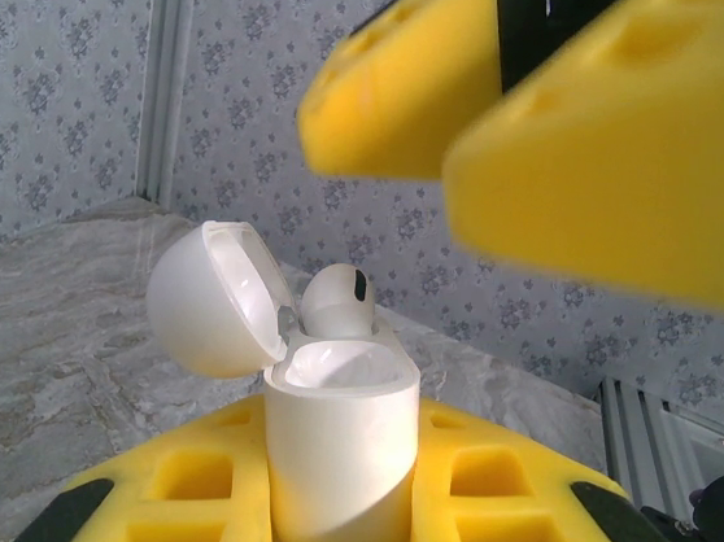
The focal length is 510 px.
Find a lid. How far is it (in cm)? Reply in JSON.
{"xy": [217, 289], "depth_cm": 7.0}
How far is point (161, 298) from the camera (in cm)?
7.4
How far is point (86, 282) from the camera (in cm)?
56.6
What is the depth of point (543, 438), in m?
0.520
